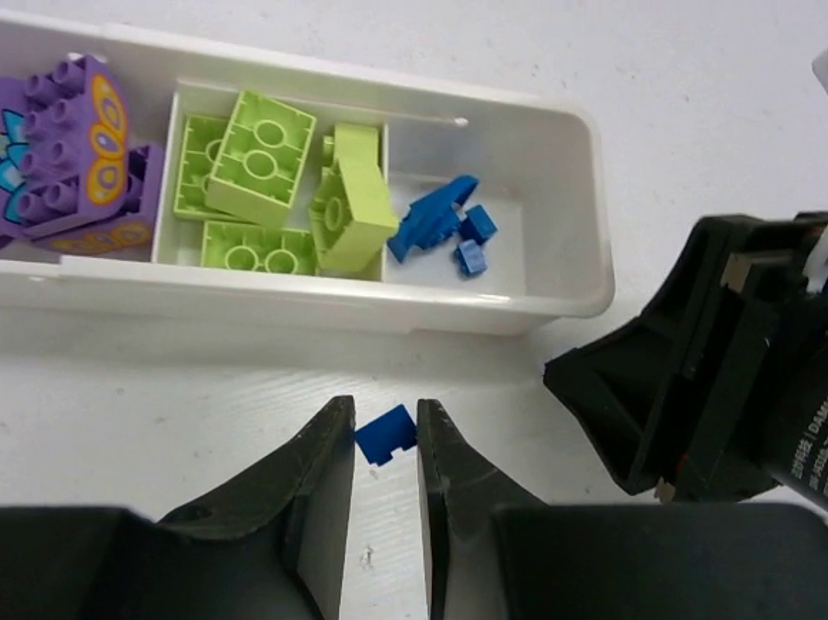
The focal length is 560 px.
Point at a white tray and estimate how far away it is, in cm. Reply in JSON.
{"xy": [532, 150], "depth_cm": 26.2}
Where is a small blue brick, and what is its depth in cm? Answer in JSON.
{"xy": [472, 260], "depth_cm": 26.7}
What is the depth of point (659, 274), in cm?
30.7
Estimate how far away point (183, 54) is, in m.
0.207
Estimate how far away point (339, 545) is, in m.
0.133
